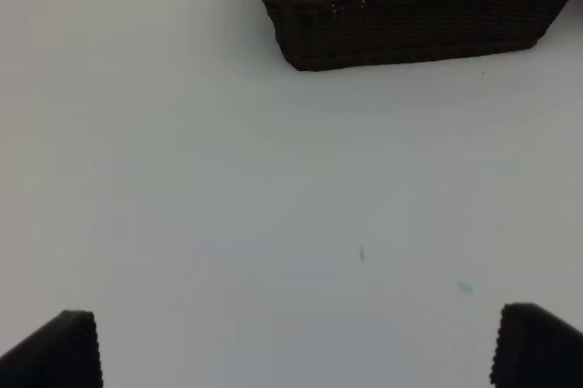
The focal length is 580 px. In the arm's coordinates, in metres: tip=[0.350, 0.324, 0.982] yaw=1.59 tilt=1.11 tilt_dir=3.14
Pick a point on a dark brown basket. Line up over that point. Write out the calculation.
Dark brown basket: pixel (492, 7)
Where the gripper would land: below the image
Offset right in the image ≈ 0.172 m
Offset up in the image ≈ 0.345 m
Image right, in the arm's axes = (cos(yaw), sin(yaw)) = (cos(1.59), sin(1.59)) = (-0.019, 1.000)
Image up, in the arm's axes = (-sin(yaw), cos(yaw)) = (-1.000, -0.019)
Move = offset right × image right + offset up × image up = 0.172 × (-0.019, 1.000) + 0.345 × (-1.000, -0.019) = (-0.348, 0.165) m
Goal = tip + move = (0.350, 0.324) + (-0.348, 0.165) = (0.002, 0.489) m
Length of the move = √((-0.348)² + 0.165²) = 0.385 m
Lined up before moving (within 0.02 m)? 0.385 ≥ 0.02, so no
